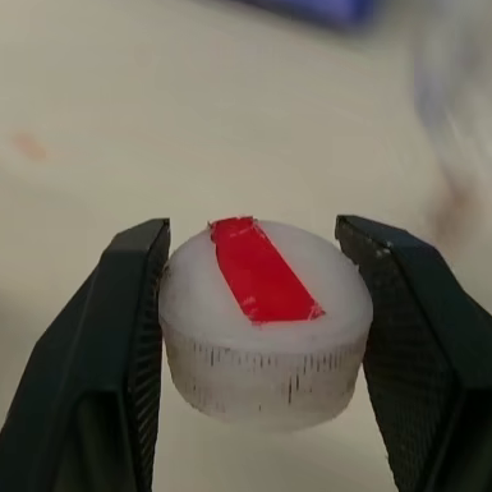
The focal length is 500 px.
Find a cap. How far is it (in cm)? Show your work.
Pixel: (263, 317)
Endpoints: (160, 299), (364, 348)
Apparent size = √((364 − 160)² + (348 − 299)²) = 210 px
Physical size ≈ 3.2 cm
Distance = focal length × physical size ÷ apparent size = 500 × 3.2 ÷ 210 = 7.6 cm
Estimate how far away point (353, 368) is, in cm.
7.6
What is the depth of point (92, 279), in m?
0.077
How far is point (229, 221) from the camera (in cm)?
9.1
